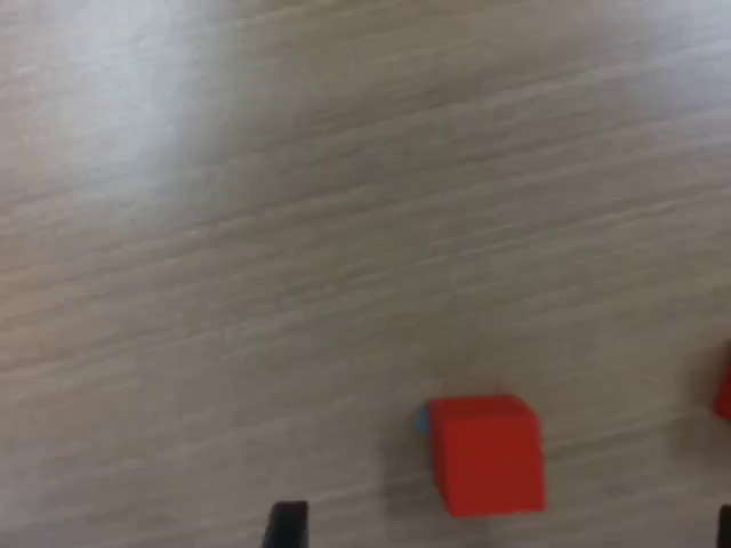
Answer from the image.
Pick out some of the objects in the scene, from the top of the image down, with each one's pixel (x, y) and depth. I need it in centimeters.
- red cube: [722, 408], 20.5 cm
- red cube: [488, 456], 18.1 cm

